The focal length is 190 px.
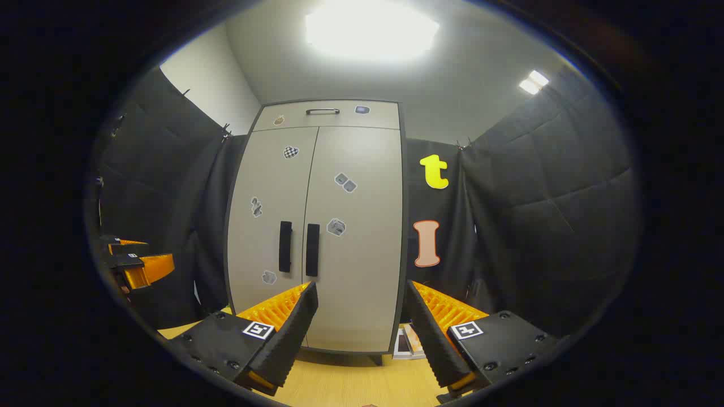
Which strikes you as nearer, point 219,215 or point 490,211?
point 490,211

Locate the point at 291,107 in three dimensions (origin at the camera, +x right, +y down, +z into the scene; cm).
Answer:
(-26.5, -41.8, 53.5)

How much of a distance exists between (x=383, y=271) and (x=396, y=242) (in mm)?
89

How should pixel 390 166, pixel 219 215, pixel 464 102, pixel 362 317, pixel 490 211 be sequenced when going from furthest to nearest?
1. pixel 464 102
2. pixel 219 215
3. pixel 490 211
4. pixel 390 166
5. pixel 362 317

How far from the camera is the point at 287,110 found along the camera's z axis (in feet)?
1.738

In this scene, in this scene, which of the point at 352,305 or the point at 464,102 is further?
the point at 464,102

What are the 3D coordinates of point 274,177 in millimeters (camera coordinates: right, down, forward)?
(-251, -95, 463)

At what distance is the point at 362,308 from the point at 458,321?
393mm

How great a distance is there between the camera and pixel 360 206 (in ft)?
1.498

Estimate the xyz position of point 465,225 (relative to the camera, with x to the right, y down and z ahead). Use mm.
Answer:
(626, 128, 990)

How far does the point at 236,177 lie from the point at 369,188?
1.336 ft

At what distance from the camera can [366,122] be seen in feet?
1.723

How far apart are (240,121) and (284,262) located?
80.86 inches

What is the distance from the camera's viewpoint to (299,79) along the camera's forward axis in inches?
60.79

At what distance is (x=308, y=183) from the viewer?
46.8cm

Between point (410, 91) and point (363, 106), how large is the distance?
1.653 m

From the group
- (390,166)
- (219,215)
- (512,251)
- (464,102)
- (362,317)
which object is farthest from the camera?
(464,102)

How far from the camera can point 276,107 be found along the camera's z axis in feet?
1.751

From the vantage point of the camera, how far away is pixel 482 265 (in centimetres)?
83.8

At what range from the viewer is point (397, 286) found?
1.339ft

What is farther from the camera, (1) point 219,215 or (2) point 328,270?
(1) point 219,215

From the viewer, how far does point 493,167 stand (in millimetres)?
773

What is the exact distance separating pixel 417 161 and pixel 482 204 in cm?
53.4
